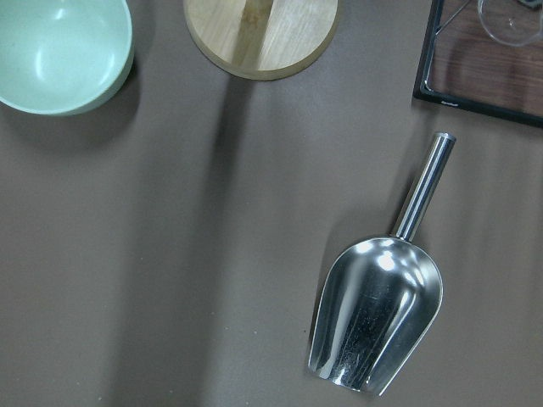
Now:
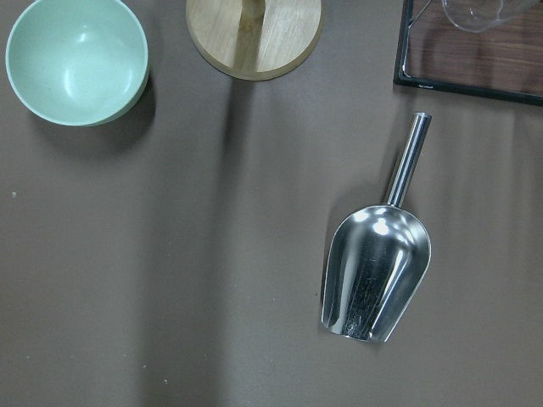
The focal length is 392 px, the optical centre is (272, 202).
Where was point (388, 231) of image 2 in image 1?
[393, 267]
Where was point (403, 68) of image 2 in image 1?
[425, 80]
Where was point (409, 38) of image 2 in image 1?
[435, 47]
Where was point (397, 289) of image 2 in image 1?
[399, 335]
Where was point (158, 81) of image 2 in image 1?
[144, 71]
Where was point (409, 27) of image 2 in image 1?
[436, 34]
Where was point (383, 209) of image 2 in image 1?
[391, 241]
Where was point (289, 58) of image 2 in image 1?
[297, 57]
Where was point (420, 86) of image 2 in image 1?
[443, 102]
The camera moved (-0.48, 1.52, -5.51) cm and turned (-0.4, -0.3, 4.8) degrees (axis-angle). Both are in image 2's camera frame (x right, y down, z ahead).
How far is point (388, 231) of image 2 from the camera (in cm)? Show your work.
Same point in image 1: (393, 267)
Lens distortion: small
With the camera's turn undone = (393, 267) rotated by (0.4, 0.3, -4.8) degrees = (400, 254)
Disparity in y = 254 - 231 = 23 px
Pixels from centre = 254 - 202 = 52 px
Depth = (focal length × move down - pixels from centre × move ahead) / disparity = (392 × 1.52 - 52 × (-5.51)) / 23 = (595.84 - (-286.52)) / 23 = 882.36 / 23 = 38.4 cm
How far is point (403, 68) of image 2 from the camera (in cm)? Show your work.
Same point in image 1: (425, 80)
Lens distortion: small
With the camera's turn undone = (425, 80) rotated by (0.4, 0.3, -4.8) degrees = (417, 64)
Disparity in x = 417 - 403 = 14 px
Pixels from centre = 417 - 272 = 145 px
Depth = (focal length × move right - pixels from centre × move ahead) / disparity = (392 × (-0.48) - 145 × (-5.51)) / 14 = (-188.16 - (-798.95)) / 14 = 610.79 / 14 = 43.6 cm
